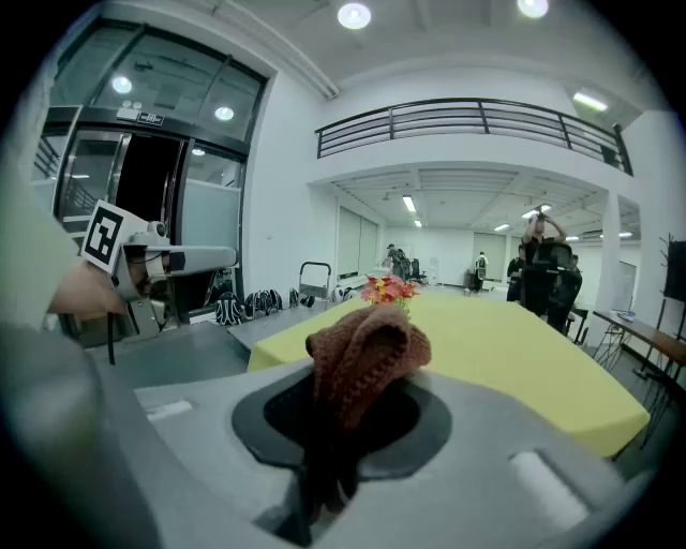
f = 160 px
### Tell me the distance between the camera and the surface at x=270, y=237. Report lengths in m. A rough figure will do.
2.5

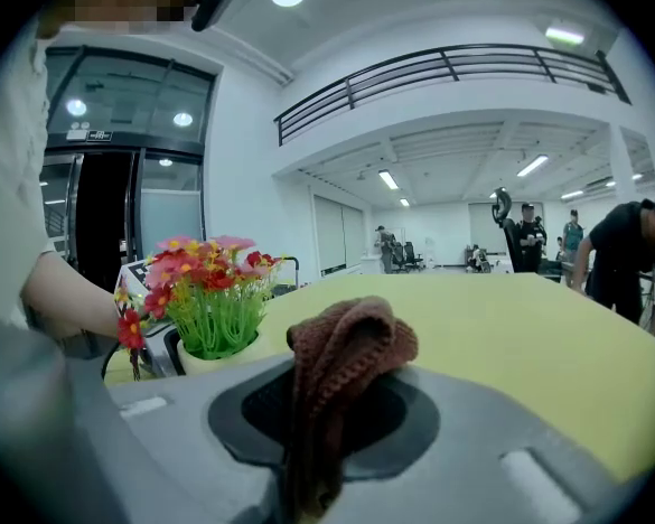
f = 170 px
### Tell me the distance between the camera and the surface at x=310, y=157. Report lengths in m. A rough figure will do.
2.5

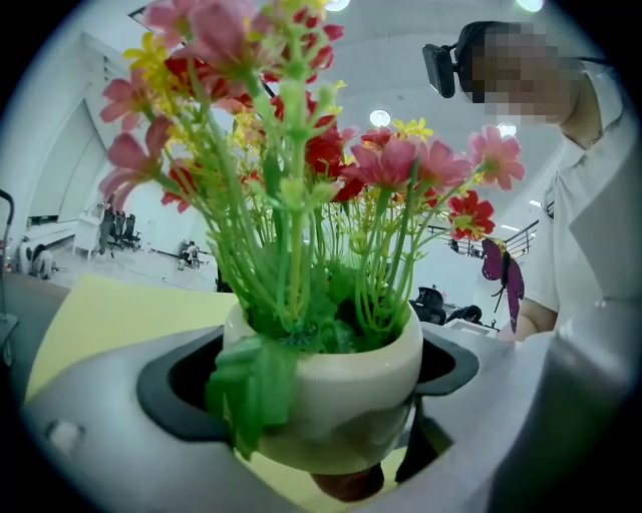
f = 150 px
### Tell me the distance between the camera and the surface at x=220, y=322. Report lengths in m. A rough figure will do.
0.5

